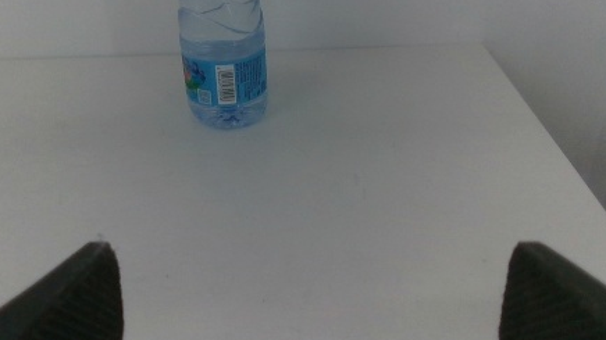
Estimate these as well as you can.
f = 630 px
Query: Which way is the bottle located at <218, 13> from the gripper, left or right?
Result: left
Query: How much does the wrist need to advance for the fingertips to be even with the bottle located at <218, 13> in m? Digits only.
Result: 0.359
